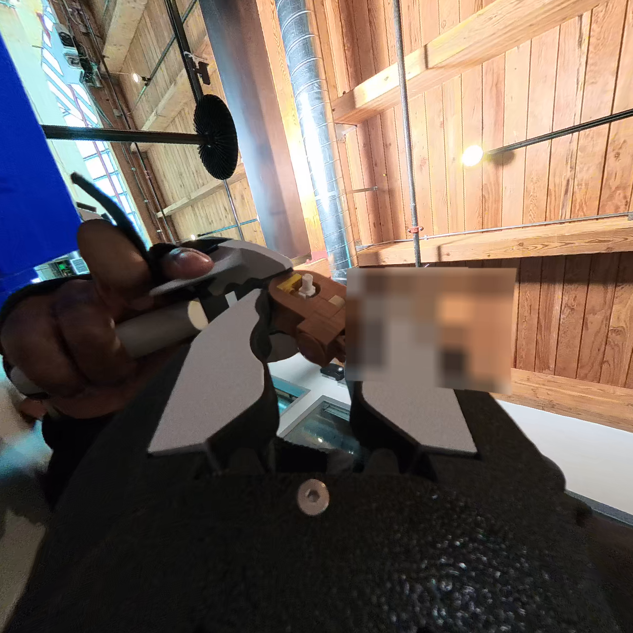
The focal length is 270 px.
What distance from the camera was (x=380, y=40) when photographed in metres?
2.121

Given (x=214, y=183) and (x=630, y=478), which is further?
(x=214, y=183)

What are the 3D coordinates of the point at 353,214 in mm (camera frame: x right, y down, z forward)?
(386, -1069, 2790)

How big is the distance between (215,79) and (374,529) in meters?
4.553

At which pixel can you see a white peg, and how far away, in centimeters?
[306, 286], 12.7 centimeters

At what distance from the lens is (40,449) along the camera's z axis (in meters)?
0.257

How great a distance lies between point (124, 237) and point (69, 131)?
149.0 cm

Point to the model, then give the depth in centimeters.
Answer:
[318, 308], 12.0 centimeters

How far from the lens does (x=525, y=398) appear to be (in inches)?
88.07

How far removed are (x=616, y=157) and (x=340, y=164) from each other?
1.671 metres

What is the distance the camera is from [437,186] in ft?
7.363

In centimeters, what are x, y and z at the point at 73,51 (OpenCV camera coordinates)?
(-371.5, -404.7, 405.7)

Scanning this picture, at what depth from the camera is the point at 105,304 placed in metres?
0.152

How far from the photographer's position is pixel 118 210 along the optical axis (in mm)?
146

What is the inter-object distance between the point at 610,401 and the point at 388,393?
2.864m

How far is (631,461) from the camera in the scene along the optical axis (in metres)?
1.671

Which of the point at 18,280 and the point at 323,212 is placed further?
the point at 323,212

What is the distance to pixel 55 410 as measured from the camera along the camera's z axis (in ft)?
0.661

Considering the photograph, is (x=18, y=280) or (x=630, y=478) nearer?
(x=18, y=280)
